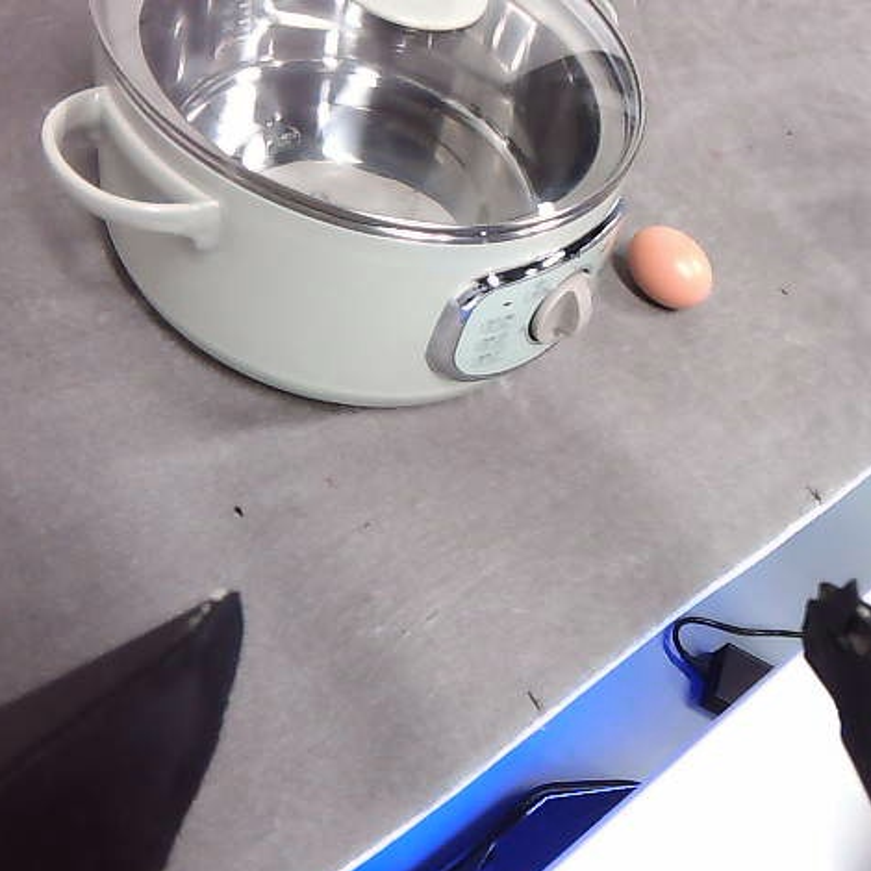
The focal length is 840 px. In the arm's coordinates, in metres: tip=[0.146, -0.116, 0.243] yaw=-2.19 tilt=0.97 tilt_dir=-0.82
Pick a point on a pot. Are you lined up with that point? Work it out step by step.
Pot: at (293, 277)
Spot straight below the gripper: (357, 851)
Offset right in the image ~ -0.056 m
Offset up in the image ~ 0.189 m
Image right, in the arm's axes = (cos(yaw), sin(yaw)) = (cos(-2.19), sin(-2.19)) = (-0.580, -0.814)
Image up, in the arm's axes = (-sin(yaw), cos(yaw)) = (0.814, -0.580)
Move = offset right * image right + offset up * image up = -0.056 * (-0.580, -0.814) + 0.189 * (0.814, -0.580) = (0.186, -0.064) m
Goal = tip + move = (0.146, -0.116) + (0.186, -0.064) = (0.332, -0.180) m
Distance to move = sqrt(0.186**2 + (-0.064)**2) = 0.197 m
Lined up (within 0.02 m)? 0.197 >= 0.02, so no
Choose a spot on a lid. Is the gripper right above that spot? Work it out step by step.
Lid: at (386, 95)
Spot straight below the gripper: (357, 851)
Offset right in the image ~ -0.030 m, ignoring height (the point only appears right of the landing spot because of the viewpoint)
Offset up in the image ~ 0.375 m
Image right, in the arm's axes = (cos(yaw), sin(yaw)) = (cos(-2.19), sin(-2.19)) = (-0.580, -0.814)
Image up, in the arm's axes = (-sin(yaw), cos(yaw)) = (0.814, -0.580)
Move = offset right * image right + offset up * image up = -0.030 * (-0.580, -0.814) + 0.375 * (0.814, -0.580) = (0.323, -0.193) m
Goal = tip + move = (0.146, -0.116) + (0.323, -0.193) = (0.469, -0.309) m
Distance to move = sqrt(0.323**2 + (-0.193)**2) = 0.376 m
Lined up (within 0.02 m)? 0.376 >= 0.02, so no
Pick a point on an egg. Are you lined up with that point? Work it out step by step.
Egg: at (669, 265)
Spot straight below the gripper: (357, 851)
Offset right in the image ~ 0.156 m
Offset up in the image ~ 0.334 m
Image right, in the arm's axes = (cos(yaw), sin(yaw)) = (cos(-2.19), sin(-2.19)) = (-0.580, -0.814)
Image up, in the arm's axes = (-sin(yaw), cos(yaw)) = (0.814, -0.580)
Move = offset right * image right + offset up * image up = 0.156 * (-0.580, -0.814) + 0.334 * (0.814, -0.580) = (0.181, -0.321) m
Goal = tip + move = (0.146, -0.116) + (0.181, -0.321) = (0.327, -0.437) m
Distance to move = sqrt(0.181**2 + (-0.321)**2) = 0.369 m
Lined up (within 0.02 m)? 0.369 >= 0.02, so no
